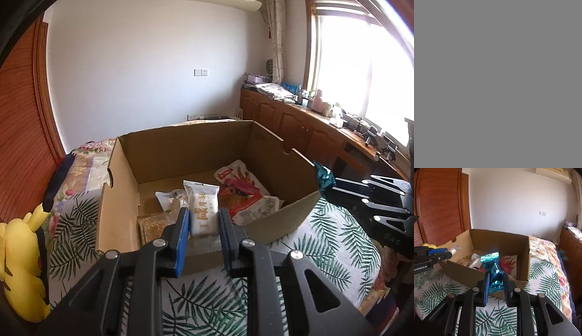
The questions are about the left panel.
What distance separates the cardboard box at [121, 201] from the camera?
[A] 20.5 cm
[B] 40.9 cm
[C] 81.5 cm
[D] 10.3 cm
A
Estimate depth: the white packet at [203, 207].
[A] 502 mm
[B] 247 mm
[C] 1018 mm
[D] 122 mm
D
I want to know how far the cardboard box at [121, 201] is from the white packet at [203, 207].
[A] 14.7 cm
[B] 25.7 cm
A
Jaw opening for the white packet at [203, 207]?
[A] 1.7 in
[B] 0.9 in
B
